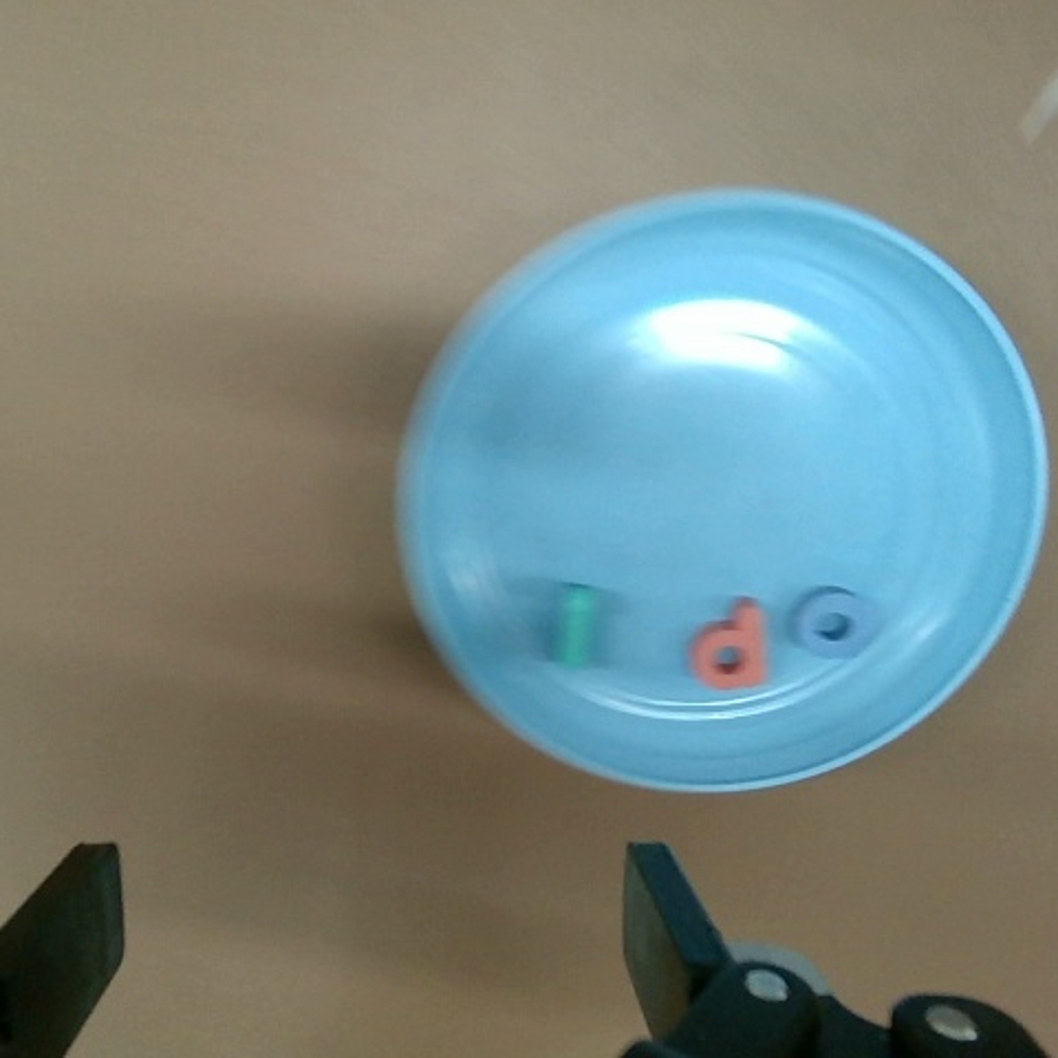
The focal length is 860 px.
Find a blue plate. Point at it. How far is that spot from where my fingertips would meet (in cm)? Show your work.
Where the fingertips would meet: pixel (376, 861), depth ≈ 16.4 cm
Blue plate: pixel (909, 331), depth ≈ 26.5 cm
Forward = object depth - fingertip depth = 26.5 - 16.4 = 10.1 cm
Right of the fingertips ≈ 16.0 cm
Down from the fingertips ≈ -12.7 cm
Straight-line distance = √(forward² + right² + down²) = √(10.1² + 16.0² + (-12.7)²) = 22.8 cm
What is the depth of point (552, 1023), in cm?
37.2
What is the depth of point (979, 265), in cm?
26.7
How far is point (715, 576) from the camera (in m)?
0.300
